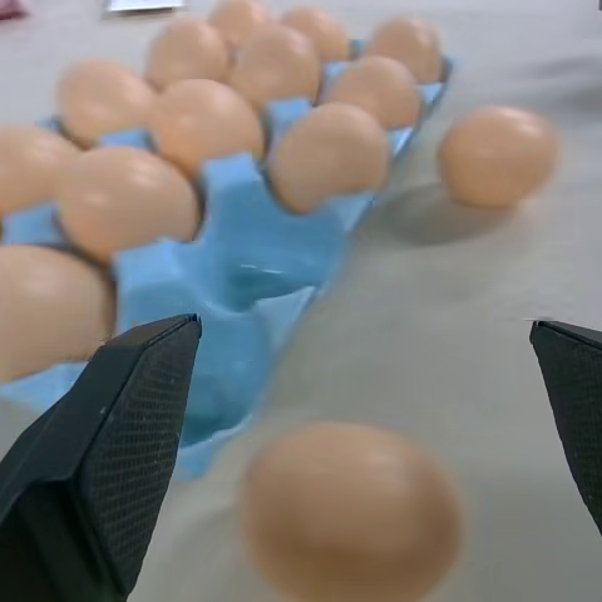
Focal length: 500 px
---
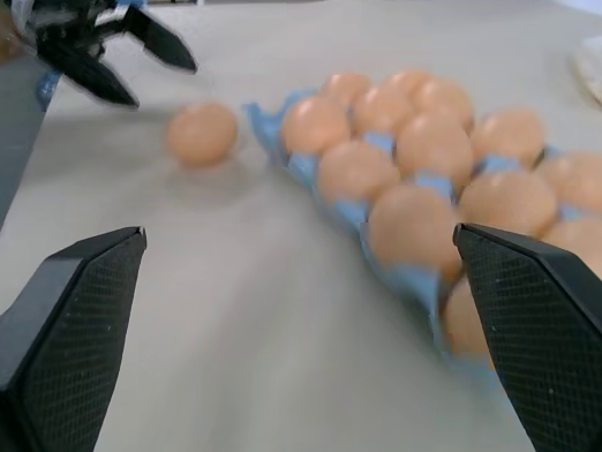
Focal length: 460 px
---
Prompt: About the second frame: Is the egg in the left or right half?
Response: Left.

